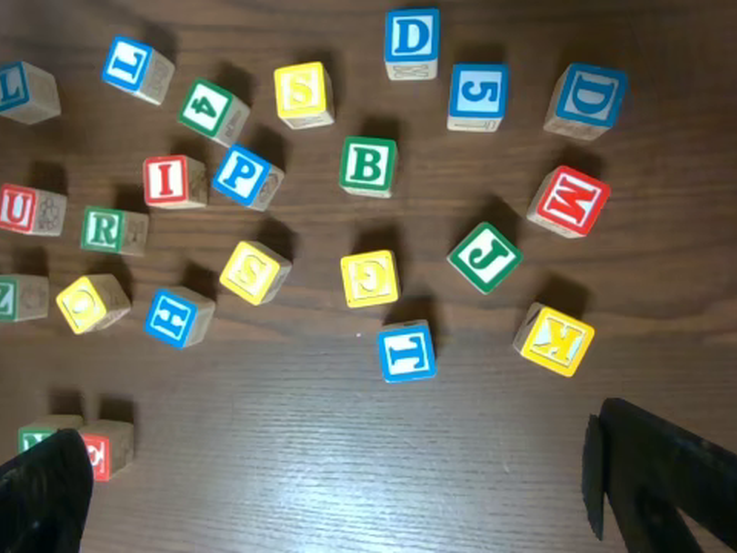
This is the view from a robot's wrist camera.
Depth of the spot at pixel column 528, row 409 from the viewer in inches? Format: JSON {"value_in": 12.4}
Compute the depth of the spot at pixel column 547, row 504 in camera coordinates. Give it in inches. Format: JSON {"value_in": 12.4}
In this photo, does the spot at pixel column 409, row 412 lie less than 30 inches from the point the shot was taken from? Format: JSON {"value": true}
